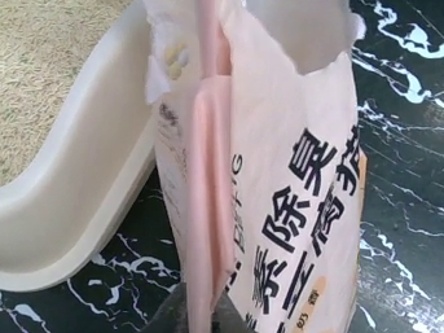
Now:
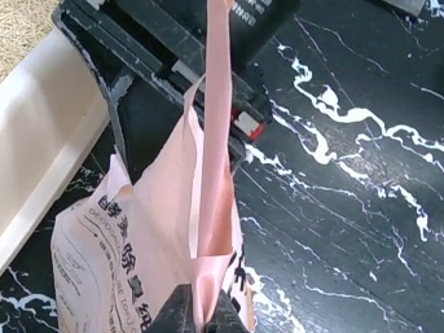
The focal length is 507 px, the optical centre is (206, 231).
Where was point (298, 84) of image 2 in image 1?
[382, 28]
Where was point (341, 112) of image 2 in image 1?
[432, 48]
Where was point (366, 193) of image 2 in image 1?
out of view
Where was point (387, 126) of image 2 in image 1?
out of view
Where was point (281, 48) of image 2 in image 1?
out of view
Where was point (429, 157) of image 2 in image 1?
out of view
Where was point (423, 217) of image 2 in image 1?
out of view
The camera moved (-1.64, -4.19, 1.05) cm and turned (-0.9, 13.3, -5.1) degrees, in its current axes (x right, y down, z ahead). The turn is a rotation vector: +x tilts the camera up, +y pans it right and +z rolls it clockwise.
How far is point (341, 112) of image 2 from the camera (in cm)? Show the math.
Same point in image 1: (432, 48)
Lens distortion: small
With the camera's turn undone = (432, 48) rotated by (0.9, -13.3, 5.1) degrees = (317, 67)
Shift in y = 67 - 112 = -45 px
Pixels from centre = 67 - 231 = -164 px
Depth = (focal length × move down - pixels from centre × move ahead) / shift = (507 × (-4.19) - (-164) × 1.05) / (-45) = (-2124.33 - (-172.2)) / (-45) = -1952.13 / (-45) = 43.4 cm
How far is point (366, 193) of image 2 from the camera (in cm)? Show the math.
Same point in image 1: out of view, so can't triangulate
Depth ≈ 41.7 cm
